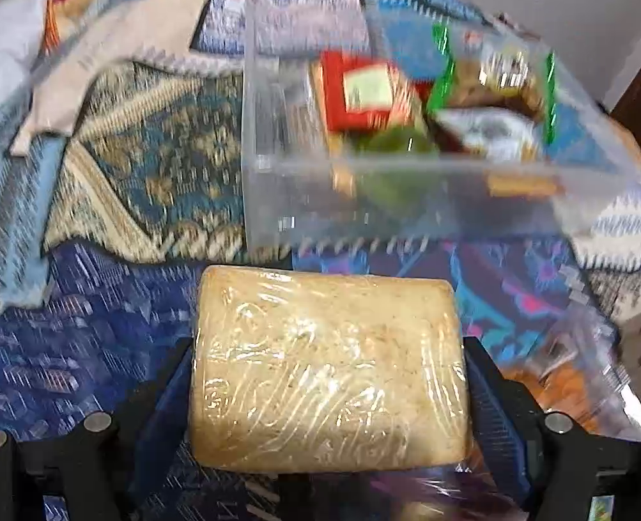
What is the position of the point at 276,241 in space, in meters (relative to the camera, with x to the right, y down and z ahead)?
(-0.023, -0.010, 0.205)

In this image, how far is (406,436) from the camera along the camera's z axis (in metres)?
0.090

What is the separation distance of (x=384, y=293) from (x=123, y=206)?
184 millimetres

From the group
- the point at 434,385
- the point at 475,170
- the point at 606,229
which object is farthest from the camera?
the point at 606,229

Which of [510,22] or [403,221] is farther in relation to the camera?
[510,22]

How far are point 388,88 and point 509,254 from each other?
0.415 ft

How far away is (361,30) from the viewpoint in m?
0.334

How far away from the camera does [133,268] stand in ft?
0.655

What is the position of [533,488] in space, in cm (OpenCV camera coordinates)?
(4.1, 4.5, 5.9)

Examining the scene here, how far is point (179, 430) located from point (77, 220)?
6.20 inches

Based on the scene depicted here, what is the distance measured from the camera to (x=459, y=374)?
0.098 m

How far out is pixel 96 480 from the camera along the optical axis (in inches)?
2.21

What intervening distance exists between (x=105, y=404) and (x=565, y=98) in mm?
517

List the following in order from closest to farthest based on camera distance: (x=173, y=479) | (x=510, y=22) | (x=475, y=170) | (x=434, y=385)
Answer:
(x=434, y=385), (x=173, y=479), (x=475, y=170), (x=510, y=22)

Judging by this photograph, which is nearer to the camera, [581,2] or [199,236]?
[199,236]

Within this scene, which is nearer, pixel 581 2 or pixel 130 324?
pixel 130 324

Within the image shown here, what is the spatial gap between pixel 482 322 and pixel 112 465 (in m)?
0.183

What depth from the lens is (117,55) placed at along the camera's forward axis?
26.7cm

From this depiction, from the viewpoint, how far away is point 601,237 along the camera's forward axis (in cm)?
25.4

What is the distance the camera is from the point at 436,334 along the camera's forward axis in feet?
0.337

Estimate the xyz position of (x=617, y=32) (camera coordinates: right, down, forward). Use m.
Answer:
(1.450, -1.092, 1.257)

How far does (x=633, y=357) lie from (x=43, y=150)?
0.426 metres

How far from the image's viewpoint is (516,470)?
65mm
